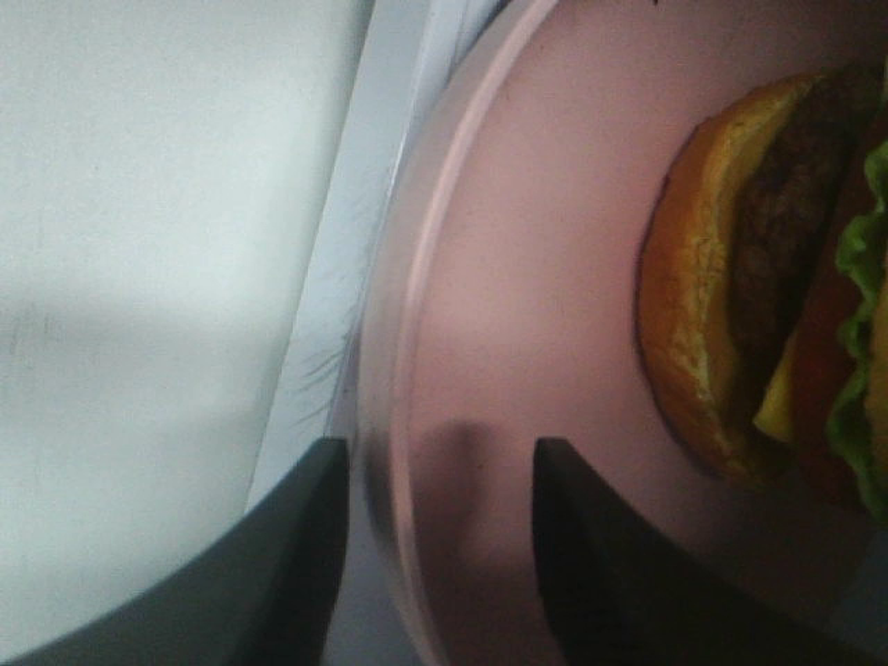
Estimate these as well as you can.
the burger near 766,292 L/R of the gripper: right
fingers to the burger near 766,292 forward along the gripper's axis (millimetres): 42
